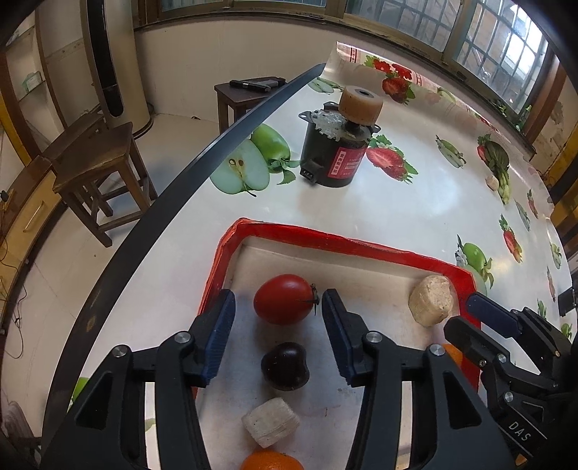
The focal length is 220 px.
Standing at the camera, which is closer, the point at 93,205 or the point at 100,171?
the point at 100,171

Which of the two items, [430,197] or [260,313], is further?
[430,197]

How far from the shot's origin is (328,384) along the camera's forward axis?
4.55 inches

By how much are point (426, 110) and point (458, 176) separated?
18.4 cm

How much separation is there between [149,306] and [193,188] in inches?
3.68

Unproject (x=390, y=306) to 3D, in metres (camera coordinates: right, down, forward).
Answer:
(0.084, 0.052, 0.145)

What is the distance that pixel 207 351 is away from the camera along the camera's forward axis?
0.234 feet

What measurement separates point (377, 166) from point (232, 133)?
16.5 cm

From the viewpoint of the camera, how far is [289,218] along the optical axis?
180 mm

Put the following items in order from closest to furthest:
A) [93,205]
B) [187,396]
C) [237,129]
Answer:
[187,396], [237,129], [93,205]

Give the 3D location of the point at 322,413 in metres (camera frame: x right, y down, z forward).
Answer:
(0.028, 0.110, 0.105)

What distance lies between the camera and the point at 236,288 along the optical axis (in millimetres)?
142

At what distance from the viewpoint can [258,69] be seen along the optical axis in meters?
1.04

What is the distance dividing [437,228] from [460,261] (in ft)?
0.15

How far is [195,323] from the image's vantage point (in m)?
0.09

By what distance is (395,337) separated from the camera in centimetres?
13.3

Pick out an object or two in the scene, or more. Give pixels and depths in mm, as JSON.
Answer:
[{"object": "red-rimmed tray", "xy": [325, 240], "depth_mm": 138}, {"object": "red tomato", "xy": [284, 304], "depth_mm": 113}, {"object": "dark plum", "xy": [285, 366], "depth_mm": 101}, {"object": "tan roller", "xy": [360, 107], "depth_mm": 137}]

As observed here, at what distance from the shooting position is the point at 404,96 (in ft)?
1.09
